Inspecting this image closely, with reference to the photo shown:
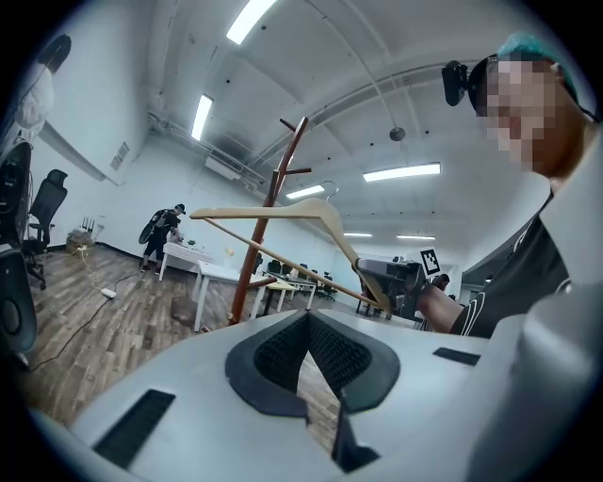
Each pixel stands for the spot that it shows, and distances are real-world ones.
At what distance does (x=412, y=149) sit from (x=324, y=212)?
3089mm

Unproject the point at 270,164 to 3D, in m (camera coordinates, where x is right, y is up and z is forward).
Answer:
(-0.884, 2.072, 3.567)

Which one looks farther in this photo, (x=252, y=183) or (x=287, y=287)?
(x=252, y=183)

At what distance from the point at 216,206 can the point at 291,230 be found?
2.773 meters

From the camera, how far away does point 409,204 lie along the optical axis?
3.681 metres

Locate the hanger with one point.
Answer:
(324,218)

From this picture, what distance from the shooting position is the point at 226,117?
2.069 meters

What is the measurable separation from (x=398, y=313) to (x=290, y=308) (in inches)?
135.76

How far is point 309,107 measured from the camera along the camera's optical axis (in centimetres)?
174.9

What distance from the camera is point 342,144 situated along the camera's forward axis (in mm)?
2458

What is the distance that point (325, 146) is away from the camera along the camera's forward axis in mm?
2651

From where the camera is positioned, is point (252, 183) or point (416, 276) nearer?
point (416, 276)

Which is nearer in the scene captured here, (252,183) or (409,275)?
(409,275)

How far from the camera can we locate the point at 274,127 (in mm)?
2263

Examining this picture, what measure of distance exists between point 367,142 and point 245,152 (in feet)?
9.374

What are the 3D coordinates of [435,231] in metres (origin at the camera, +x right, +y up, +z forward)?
(4.883, 0.327, 4.130)

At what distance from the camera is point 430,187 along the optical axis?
2.691m

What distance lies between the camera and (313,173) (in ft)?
12.053
